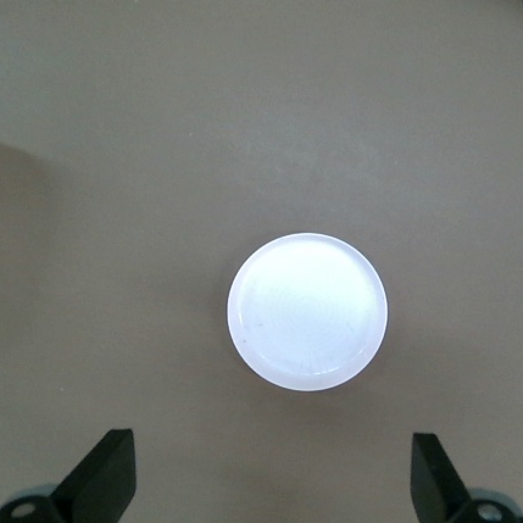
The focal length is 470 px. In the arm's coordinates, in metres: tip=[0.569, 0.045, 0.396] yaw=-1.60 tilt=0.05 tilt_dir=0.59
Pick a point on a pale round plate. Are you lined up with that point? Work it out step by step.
Pale round plate: pixel (307, 301)
Where the gripper would land: (307, 298)
Offset right in the picture ≈ 0.001 m
Offset up in the picture ≈ -0.003 m
Picture right, in the arm's axes = (cos(yaw), sin(yaw)) = (cos(-1.60), sin(-1.60)) = (-0.029, -1.000)
Picture up, in the arm's axes = (-sin(yaw), cos(yaw)) = (1.000, -0.029)
Move = offset right × picture right + offset up × picture up = 0.001 × (-0.029, -1.000) + (-0.003) × (1.000, -0.029) = (-0.003, -0.001) m
New position = tip + move = (0.569, 0.045) + (-0.003, -0.001) = (0.566, 0.044) m
Length of the move = √((-0.003)² + (-0.001)²) = 0.003 m
Lined up (within 0.02 m)? 0.003 < 0.02, so yes
